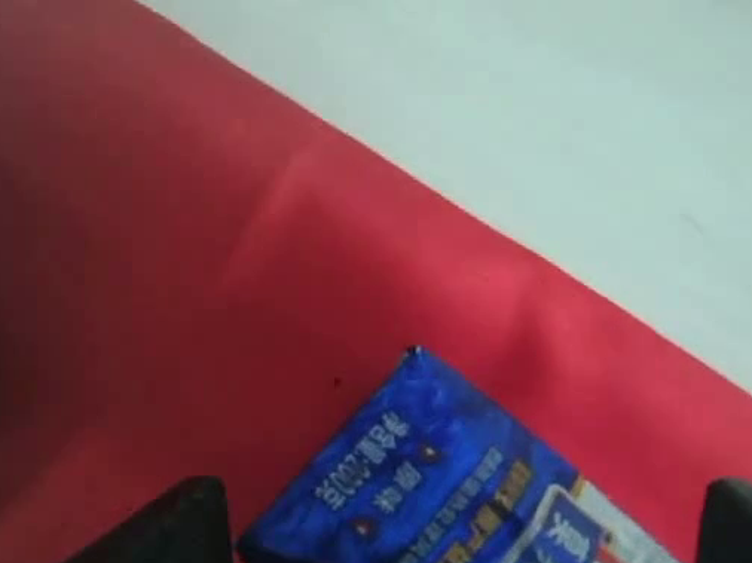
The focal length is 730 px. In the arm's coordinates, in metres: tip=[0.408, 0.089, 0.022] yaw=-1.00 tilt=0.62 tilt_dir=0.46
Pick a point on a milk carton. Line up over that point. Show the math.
Milk carton: pixel (465, 550)
Going straight down, the gripper lands at: (471, 533)
Gap right in the picture ≈ -0.001 m
Gap up in the picture ≈ -0.003 m
Picture right, in the arm's axes = (cos(yaw), sin(yaw)) = (cos(-1.00), sin(-1.00)) = (0.540, -0.841)
Picture up, in the arm's axes = (-sin(yaw), cos(yaw)) = (0.841, 0.540)
Move = gap right * picture right + gap up * picture up = -0.001 * (0.540, -0.841) + (-0.003) * (0.841, 0.540) = (-0.003, -0.001) m
Target = tip + move = (0.408, 0.089) + (-0.003, -0.001) = (0.405, 0.088) m
Length of the move = sqrt((-0.003)^2 + (-0.001)^2) = 0.003 m
Lined up before the move (within 0.02 m)? 0.003 < 0.02, so yes
